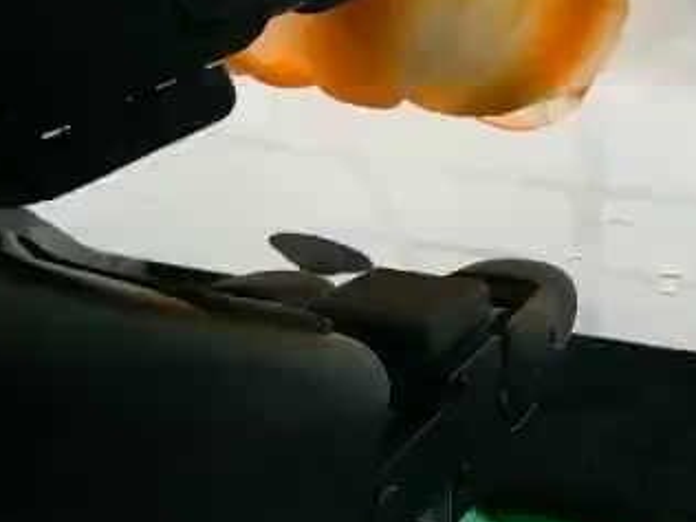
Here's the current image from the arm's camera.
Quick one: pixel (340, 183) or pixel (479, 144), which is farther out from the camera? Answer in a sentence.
Comparing pixel (340, 183) and pixel (479, 144), the more distant object is pixel (340, 183).
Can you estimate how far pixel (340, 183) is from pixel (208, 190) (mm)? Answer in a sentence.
distance from pixel (208, 190) to pixel (340, 183) is roughly 85 millimeters
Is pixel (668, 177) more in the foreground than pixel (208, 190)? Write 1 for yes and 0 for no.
1
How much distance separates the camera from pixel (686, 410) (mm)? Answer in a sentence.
Pixel (686, 410) appears at a camera distance of 764 millimeters.
